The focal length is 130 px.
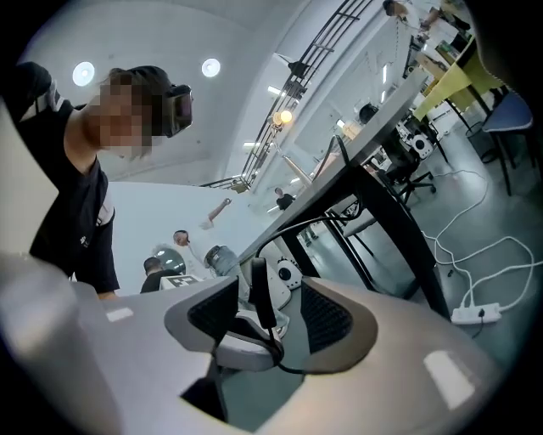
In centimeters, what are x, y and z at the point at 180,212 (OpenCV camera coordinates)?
(-142.4, -2.5, 186.1)

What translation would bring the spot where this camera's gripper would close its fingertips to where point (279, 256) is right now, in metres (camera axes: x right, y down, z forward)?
(0.179, 0.560, 1.722)

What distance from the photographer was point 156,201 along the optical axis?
5.690 feet

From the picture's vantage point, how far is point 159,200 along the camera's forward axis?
177.1 centimetres

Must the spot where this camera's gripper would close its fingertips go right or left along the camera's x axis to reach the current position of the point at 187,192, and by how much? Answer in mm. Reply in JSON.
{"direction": "left", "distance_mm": 1457}

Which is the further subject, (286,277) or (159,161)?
(159,161)

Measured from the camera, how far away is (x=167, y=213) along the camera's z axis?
1.743 meters

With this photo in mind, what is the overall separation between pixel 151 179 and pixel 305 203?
6977 millimetres

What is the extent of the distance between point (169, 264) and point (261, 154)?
166.63 inches

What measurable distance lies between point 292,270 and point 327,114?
4.138m

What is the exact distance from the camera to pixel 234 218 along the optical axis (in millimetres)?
2298

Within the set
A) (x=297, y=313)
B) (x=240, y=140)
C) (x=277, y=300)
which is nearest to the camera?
(x=297, y=313)

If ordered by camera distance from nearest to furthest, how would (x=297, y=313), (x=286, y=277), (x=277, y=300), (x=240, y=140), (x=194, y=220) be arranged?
1. (x=297, y=313)
2. (x=277, y=300)
3. (x=286, y=277)
4. (x=194, y=220)
5. (x=240, y=140)

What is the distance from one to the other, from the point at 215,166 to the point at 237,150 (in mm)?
1508

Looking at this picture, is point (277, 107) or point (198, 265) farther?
point (277, 107)

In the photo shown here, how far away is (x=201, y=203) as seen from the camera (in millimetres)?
2142

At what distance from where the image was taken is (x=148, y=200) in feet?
5.491

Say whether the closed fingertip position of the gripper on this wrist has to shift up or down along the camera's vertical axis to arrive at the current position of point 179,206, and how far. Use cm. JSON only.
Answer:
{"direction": "up", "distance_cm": 17.8}

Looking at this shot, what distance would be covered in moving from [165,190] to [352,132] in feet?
8.657

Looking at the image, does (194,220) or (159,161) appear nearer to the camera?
(194,220)

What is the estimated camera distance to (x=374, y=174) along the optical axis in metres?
0.751

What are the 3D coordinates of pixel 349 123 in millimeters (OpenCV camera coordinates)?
(389, -430, 472)

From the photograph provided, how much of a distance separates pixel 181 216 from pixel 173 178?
16.907ft

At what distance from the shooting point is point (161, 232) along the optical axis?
1562 millimetres

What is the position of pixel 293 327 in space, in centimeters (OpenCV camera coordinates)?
(22.7, 101.5, 92.2)

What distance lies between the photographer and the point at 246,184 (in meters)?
5.335

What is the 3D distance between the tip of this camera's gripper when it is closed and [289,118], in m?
0.618
